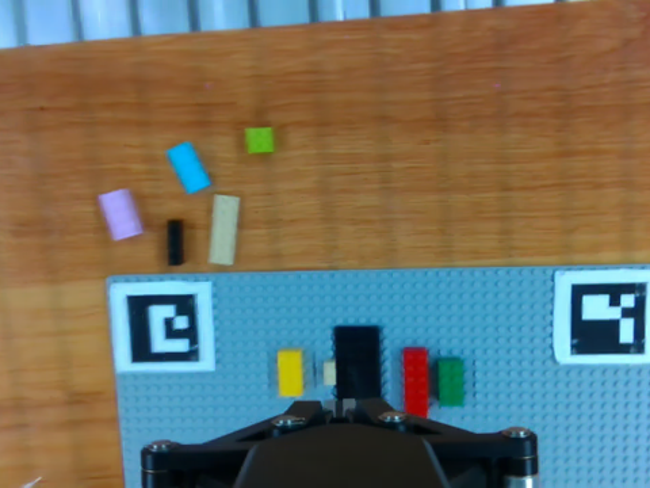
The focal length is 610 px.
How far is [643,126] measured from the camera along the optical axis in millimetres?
399

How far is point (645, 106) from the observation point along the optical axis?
39.8 cm

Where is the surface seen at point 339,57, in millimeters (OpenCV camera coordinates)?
(10, -124, 410)

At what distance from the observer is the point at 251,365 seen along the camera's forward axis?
0.440m

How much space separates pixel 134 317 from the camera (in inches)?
17.43

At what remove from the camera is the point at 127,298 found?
1.448ft

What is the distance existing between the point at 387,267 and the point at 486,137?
0.110m

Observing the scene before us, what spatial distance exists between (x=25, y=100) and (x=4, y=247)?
10.4cm

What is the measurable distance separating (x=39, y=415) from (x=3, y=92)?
9.17 inches

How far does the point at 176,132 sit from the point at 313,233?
117mm

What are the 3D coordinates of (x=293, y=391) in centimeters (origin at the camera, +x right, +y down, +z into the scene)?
(-2.3, 10.5, 43.5)

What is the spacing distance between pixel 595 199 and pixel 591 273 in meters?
0.049

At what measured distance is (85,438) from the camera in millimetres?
460

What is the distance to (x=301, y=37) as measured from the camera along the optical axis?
410 mm

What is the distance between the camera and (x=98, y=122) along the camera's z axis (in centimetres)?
42.9

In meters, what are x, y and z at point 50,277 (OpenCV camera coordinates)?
(-0.196, 0.024, 0.446)

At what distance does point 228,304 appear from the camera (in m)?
0.436

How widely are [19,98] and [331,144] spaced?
0.711 feet
